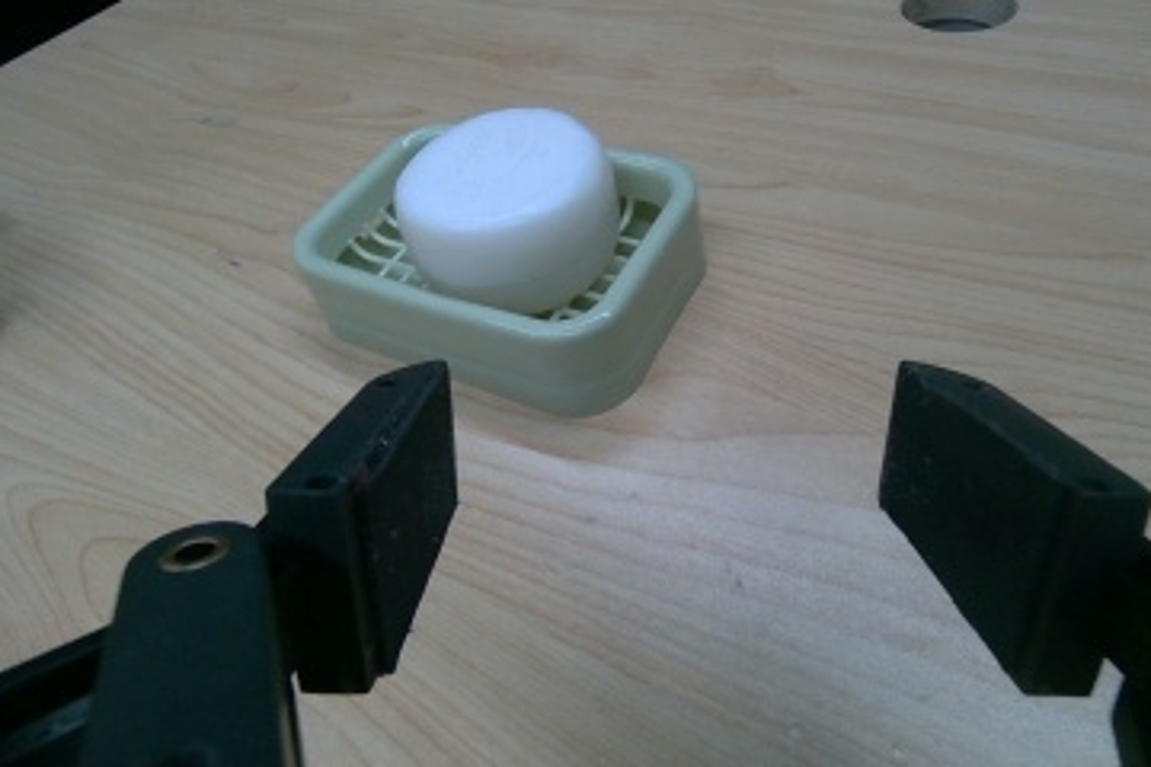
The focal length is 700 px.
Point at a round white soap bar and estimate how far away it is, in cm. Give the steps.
Pixel: (506, 196)
Edges: (398, 210), (615, 210)
Apparent size = 615 − 398 = 217 px
True size ≈ 6.3 cm
Depth = focal length × true size / apparent size = 700 × 6.3 / 217 = 20.3 cm
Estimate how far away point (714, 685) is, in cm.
15.5
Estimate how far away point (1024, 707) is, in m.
0.143
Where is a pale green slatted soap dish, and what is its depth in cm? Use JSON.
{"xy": [564, 359], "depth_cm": 18.9}
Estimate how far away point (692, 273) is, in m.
0.223
